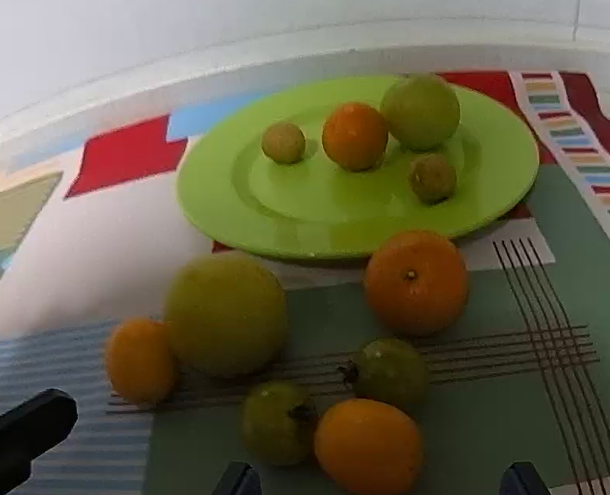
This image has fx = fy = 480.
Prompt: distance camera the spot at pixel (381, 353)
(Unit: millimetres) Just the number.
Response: 163

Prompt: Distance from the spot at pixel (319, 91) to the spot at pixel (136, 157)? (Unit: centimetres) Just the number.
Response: 15.4

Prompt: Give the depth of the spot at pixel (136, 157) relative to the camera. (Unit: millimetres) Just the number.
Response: 376

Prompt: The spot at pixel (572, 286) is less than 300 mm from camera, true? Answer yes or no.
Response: yes

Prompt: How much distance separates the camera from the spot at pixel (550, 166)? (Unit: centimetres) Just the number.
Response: 28.0

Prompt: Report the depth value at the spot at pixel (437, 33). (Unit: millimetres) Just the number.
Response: 372

